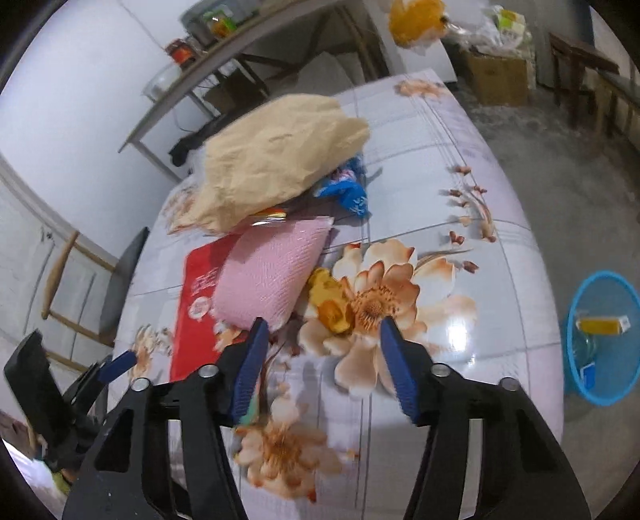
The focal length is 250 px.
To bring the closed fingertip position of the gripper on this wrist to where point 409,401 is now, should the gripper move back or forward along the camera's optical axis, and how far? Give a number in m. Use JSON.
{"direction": "back", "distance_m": 0.059}

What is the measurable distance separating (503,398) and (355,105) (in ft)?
1.33

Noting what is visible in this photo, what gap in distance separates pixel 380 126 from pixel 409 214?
154 mm

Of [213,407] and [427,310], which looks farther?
[427,310]

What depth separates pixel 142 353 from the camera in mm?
271

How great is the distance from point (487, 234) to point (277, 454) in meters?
0.22

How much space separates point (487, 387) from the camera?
66 mm

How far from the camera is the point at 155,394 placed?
6.3 centimetres

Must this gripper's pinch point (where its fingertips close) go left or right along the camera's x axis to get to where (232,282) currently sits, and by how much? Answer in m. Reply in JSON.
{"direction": "left", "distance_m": 0.079}

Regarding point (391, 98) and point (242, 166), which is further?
point (391, 98)

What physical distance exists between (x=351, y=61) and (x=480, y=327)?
1272mm

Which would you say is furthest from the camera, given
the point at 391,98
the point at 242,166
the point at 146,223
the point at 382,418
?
the point at 146,223

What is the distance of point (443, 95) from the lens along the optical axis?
26.9cm

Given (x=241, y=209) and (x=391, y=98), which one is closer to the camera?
(x=241, y=209)

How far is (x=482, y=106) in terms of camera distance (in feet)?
2.85

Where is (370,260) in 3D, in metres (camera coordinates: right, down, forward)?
(0.032, -0.002, 0.182)

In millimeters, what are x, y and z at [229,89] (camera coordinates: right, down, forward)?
(-636, -1137, 1221)

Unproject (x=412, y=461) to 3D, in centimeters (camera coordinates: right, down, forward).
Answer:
(4.9, 11.3, 10.0)

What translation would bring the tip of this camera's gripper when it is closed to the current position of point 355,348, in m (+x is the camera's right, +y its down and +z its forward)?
(0.018, 0.019, 0.025)

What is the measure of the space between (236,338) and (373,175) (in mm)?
197

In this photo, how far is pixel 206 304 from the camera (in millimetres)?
243

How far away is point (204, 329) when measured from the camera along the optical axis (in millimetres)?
225

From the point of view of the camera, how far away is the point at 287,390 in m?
0.16

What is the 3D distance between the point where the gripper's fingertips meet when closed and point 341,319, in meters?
0.03

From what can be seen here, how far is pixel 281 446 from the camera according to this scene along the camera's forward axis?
0.448 feet

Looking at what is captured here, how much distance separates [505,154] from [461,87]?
0.70m

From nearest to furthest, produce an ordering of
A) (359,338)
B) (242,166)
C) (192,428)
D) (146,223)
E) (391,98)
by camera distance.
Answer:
(192,428), (359,338), (242,166), (391,98), (146,223)
